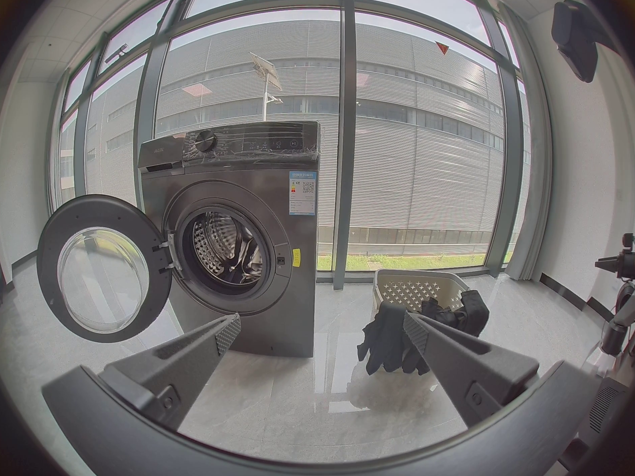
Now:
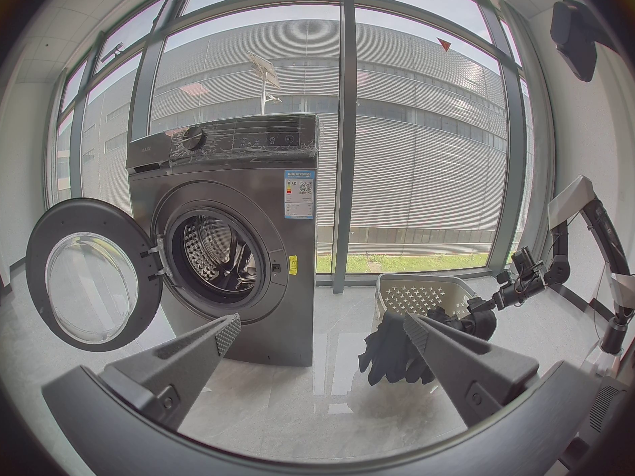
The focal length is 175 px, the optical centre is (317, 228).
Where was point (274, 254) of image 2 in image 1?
[279, 248]
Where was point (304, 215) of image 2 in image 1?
[307, 211]
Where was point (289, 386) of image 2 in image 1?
[291, 376]
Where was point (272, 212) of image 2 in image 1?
[278, 209]
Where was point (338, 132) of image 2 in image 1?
[339, 134]
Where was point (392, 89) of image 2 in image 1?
[390, 92]
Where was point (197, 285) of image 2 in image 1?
[204, 278]
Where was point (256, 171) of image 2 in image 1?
[263, 172]
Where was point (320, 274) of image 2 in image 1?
[321, 271]
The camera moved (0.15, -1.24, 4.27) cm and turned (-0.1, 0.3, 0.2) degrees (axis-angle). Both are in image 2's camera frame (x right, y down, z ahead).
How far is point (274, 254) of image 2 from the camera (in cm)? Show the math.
Same point in image 1: (279, 248)
Lens distortion: small
With the camera's turn undone = (279, 248) rotated by (0.1, -0.3, -0.2) degrees = (278, 248)
Shift in y = 248 - 254 = -6 px, too small to triangulate
Depth ≈ 43.5 cm
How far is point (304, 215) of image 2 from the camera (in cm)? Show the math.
Same point in image 1: (307, 211)
Lens distortion: small
With the camera's turn undone = (307, 211) rotated by (0.1, -0.3, -0.2) degrees = (306, 211)
Shift in y = 211 - 215 = -4 px, too small to triangulate
Depth ≈ 40.1 cm
